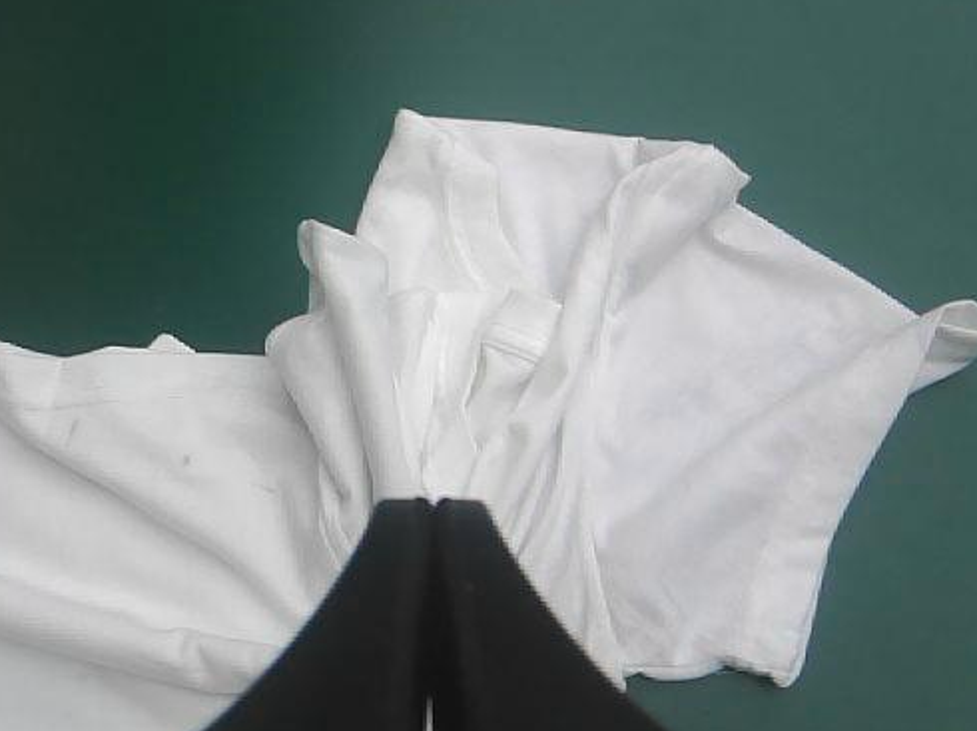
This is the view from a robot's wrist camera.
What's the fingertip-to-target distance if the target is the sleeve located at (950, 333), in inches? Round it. 13 in in a straight line.
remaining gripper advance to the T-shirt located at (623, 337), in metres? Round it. 0.28 m ahead.
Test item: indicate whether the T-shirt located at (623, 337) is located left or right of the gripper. Right, judging by the image.
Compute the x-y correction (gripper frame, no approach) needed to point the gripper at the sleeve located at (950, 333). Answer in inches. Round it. It's 8 in right and 3 in down.
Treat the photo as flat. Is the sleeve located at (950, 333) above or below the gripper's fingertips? In the photo, the sleeve located at (950, 333) is above the gripper's fingertips.
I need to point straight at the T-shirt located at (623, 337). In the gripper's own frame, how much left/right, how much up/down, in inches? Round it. You'd move 3 in right and 3 in down.
